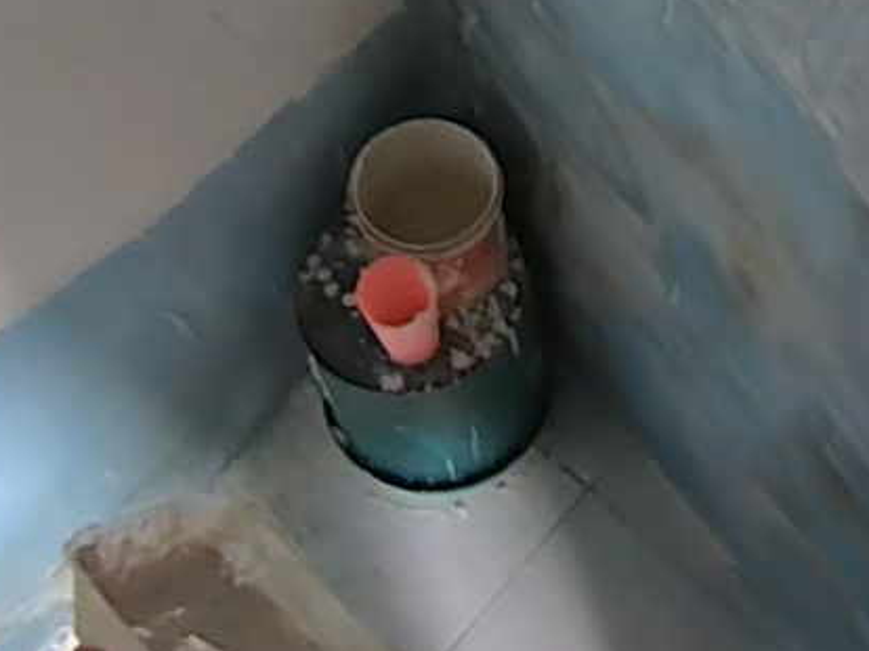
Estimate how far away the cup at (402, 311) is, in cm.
129.9
